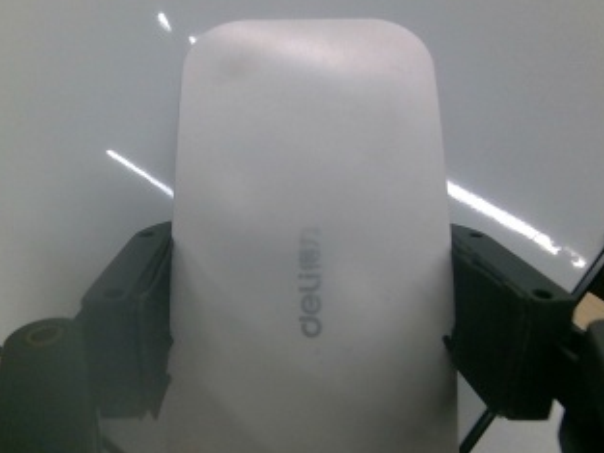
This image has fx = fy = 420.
camera to the eraser seen at x=307, y=245 distance pls
In centimetres, please.
Answer: 9.0
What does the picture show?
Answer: A close view of a white, rounded object marked "deli" between dark gripper fingers, in front of a shiny pale surface.
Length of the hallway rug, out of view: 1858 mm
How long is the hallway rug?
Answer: 1858 mm
How far apart are the spot at pixel x=172, y=374 and the eraser seen at x=307, y=245 in real space, point to point in centimetres?
Answer: 3.9
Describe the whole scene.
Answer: A white, rounded rectangular object with grey "deli" lettering sits between two dark gripper fingers. Behind it is a glossy, pale grey surface with bright streaks of reflected light. A dark line and a small tan patch show near the right edge.
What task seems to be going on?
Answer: Gripping a white object
